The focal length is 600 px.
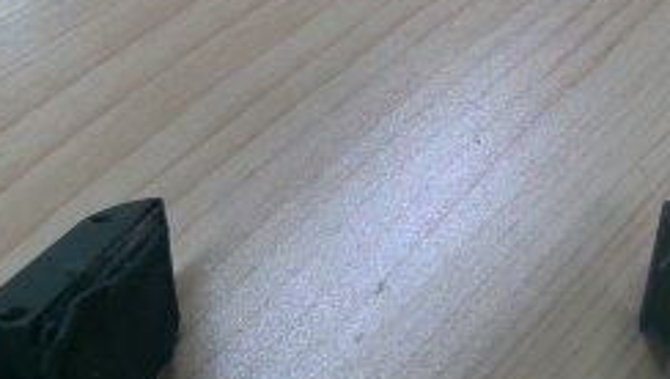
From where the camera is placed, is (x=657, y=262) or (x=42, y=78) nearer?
(x=657, y=262)

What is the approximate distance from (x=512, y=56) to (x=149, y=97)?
0.252 feet

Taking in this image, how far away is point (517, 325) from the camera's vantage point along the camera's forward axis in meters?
0.100

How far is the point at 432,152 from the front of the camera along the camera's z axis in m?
0.118

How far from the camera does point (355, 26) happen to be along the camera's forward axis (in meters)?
0.135

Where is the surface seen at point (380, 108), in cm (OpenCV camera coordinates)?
(1.0, -1.6, 12.4)

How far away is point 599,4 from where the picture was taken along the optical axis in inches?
5.36

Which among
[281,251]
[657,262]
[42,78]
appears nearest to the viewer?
[657,262]

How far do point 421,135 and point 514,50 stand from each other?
0.101 ft

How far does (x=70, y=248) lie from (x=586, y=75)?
0.105 m

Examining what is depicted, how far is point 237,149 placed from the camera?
120mm

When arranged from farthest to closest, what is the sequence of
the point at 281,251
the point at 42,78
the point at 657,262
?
the point at 42,78
the point at 281,251
the point at 657,262

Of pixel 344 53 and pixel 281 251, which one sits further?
pixel 344 53

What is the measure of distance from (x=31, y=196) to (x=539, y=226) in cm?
9.6

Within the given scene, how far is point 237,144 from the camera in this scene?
121mm

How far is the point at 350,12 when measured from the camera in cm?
13.7

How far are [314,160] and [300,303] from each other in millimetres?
29

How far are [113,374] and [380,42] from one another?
88 mm

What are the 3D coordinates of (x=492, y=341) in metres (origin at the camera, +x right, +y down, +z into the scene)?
(0.027, 0.026, 0.099)

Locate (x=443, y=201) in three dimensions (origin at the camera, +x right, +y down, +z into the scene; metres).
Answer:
(0.021, 0.002, 0.113)

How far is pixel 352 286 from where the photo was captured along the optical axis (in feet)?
0.344

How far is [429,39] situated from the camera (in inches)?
5.22

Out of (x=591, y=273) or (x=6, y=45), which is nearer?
(x=591, y=273)
